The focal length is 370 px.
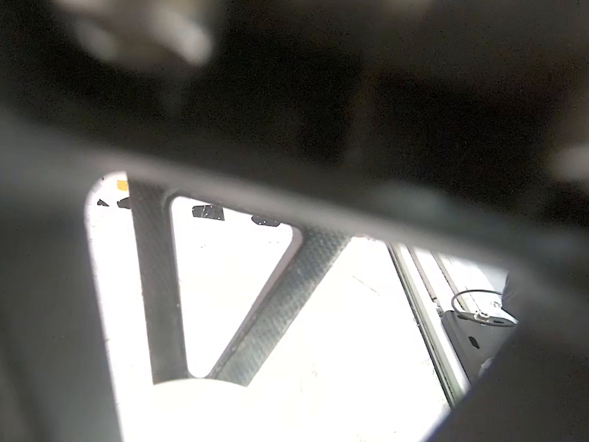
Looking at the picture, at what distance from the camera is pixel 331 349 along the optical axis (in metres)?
0.377

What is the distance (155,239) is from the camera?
0.304 ft

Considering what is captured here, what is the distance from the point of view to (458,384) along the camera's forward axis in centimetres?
37.1

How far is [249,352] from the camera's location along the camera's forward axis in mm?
99

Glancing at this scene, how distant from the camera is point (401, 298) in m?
0.471

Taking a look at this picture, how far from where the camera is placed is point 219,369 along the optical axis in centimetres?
9.8

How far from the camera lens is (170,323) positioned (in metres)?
0.093

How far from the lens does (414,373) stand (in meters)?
0.375
